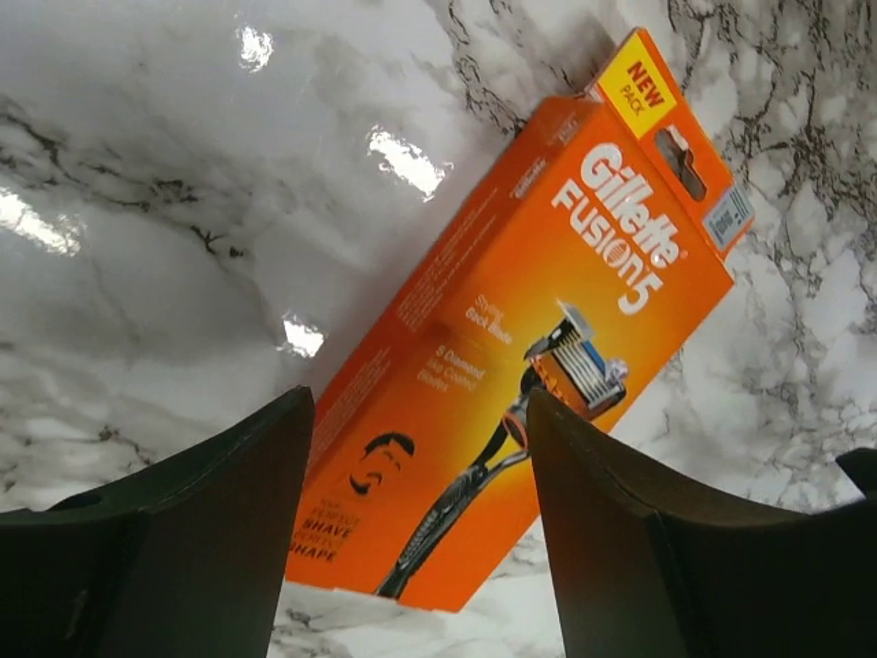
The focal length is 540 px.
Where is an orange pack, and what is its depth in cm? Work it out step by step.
Position in the image: (577, 267)
Edge pixels: (318, 584), (695, 122)
Size in the image = sqrt((695 - 318)^2 + (584 - 122)^2) = 596 px
Actual size: about 20.1 cm
Depth = focal length * actual size / size in the image = 540 * 20.1 / 596 = 18.2 cm
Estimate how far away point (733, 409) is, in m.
0.29
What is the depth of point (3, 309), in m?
0.13
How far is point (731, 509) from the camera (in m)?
0.07
